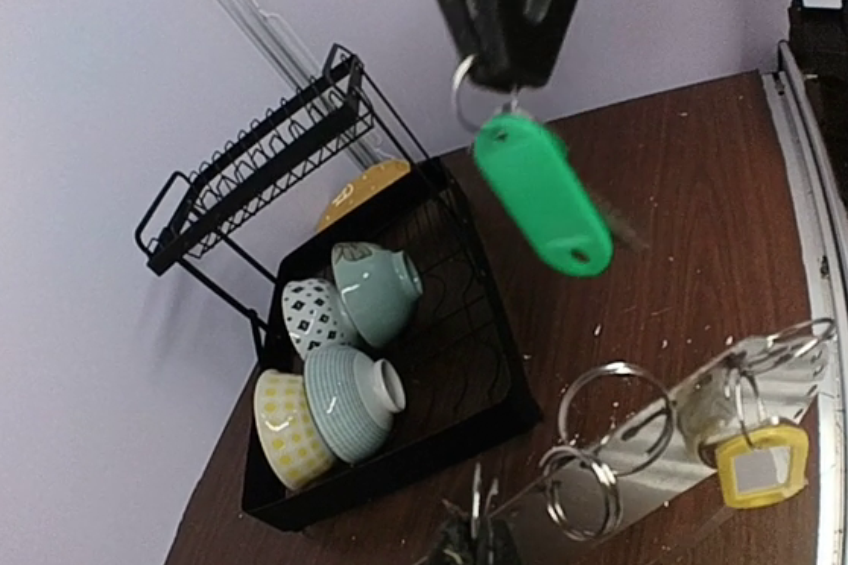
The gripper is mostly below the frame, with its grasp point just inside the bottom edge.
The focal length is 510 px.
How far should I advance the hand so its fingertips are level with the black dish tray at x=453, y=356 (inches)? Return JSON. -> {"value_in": 13.7}
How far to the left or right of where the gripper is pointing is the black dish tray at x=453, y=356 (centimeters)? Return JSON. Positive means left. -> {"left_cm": 2.3}
